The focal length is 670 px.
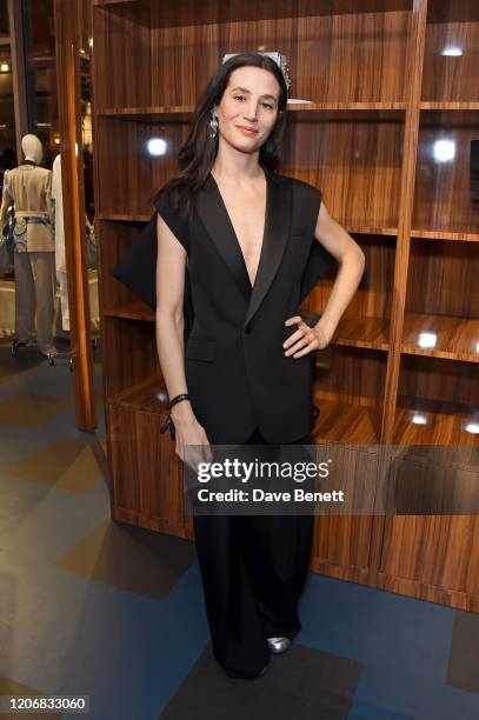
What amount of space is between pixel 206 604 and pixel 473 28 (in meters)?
2.13

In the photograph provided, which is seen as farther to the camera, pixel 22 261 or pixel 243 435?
pixel 22 261

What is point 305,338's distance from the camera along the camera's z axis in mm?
1988

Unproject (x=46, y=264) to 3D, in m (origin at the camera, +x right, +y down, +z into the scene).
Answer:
(-1.48, -0.73, 5.14)

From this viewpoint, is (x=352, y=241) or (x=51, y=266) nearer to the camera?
(x=352, y=241)

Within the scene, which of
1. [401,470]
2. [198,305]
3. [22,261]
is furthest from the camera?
[22,261]

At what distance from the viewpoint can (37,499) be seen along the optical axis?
3.19 metres

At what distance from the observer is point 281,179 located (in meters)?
2.03

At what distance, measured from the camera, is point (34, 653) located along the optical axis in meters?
2.20

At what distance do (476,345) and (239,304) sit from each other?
0.94 meters

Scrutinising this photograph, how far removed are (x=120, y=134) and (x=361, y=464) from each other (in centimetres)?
160

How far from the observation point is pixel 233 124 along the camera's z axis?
1807 millimetres

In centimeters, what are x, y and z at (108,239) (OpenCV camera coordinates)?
(-53, -49, 271)

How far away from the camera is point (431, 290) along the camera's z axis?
2654 mm

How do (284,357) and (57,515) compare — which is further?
(57,515)

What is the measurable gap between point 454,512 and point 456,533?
0.26 feet

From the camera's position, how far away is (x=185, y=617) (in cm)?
240

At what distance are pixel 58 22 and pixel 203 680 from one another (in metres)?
3.06

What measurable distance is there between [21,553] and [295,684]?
1277 millimetres

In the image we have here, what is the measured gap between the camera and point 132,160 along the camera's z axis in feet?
9.16

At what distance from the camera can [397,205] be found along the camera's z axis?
2576 mm

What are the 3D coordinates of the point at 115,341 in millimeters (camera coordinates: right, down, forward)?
(-525, -77, 2859)

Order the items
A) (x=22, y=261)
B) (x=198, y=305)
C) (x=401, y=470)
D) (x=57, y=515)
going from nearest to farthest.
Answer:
(x=198, y=305), (x=401, y=470), (x=57, y=515), (x=22, y=261)
